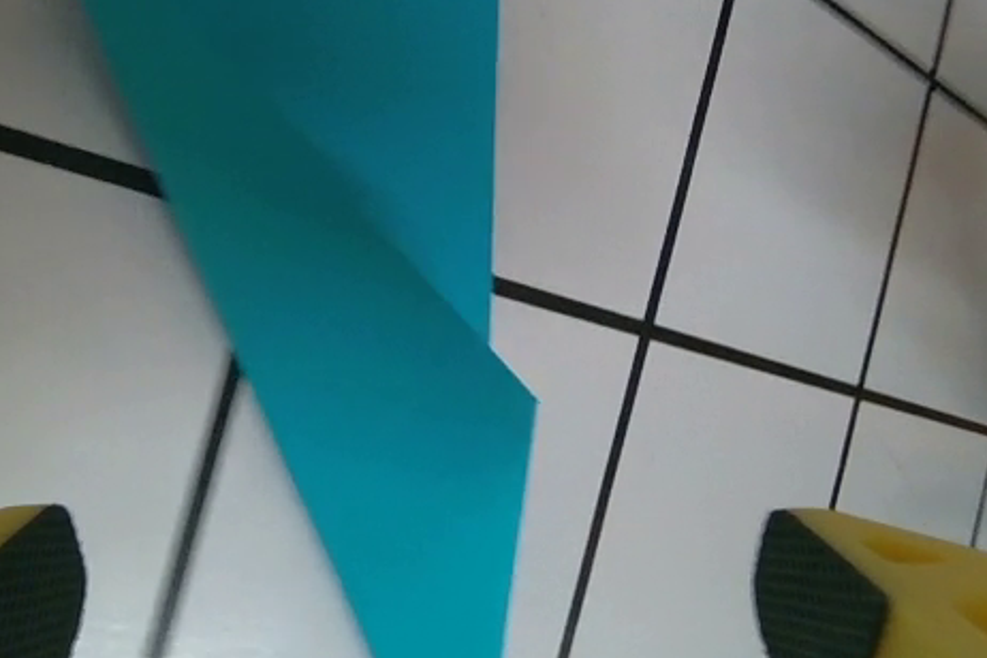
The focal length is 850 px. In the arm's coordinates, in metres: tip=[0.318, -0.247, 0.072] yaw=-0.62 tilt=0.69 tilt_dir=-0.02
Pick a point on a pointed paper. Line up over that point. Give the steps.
Pointed paper: pixel (308, 95)
Spot straight below the gripper: (211, 409)
Gap right in the image: about 0.018 m
Gap up in the image: about 0.054 m
Image right, in the arm's axes = (cos(yaw), sin(yaw)) = (cos(-0.62), sin(-0.62)) = (0.814, -0.581)
Image up, in the arm's axes = (-sin(yaw), cos(yaw)) = (0.581, 0.814)
Move = gap right * image right + gap up * image up = 0.018 * (0.814, -0.581) + 0.054 * (0.581, 0.814) = (0.046, 0.033) m
Target = tip + move = (0.318, -0.247) + (0.046, 0.033) = (0.364, -0.214) m
Distance to move = sqrt(0.046^2 + 0.033^2) = 0.057 m
Lined up to begin with (within 0.02 m)? 0.057 >= 0.02, so no
